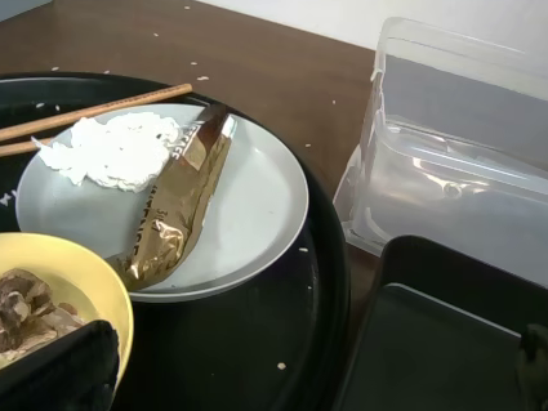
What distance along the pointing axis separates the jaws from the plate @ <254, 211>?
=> 20.2 centimeters.
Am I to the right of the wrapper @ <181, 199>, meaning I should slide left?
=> Yes.
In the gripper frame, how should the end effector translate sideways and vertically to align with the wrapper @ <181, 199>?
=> Left 8.6 centimeters and down 4.4 centimeters.
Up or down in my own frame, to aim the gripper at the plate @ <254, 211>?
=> Down.
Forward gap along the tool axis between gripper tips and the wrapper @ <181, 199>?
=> 16.7 centimeters.
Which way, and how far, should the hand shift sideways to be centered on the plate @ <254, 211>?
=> Left 4.6 centimeters.
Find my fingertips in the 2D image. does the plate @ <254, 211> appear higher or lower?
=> Higher.
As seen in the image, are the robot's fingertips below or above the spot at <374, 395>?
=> Above.
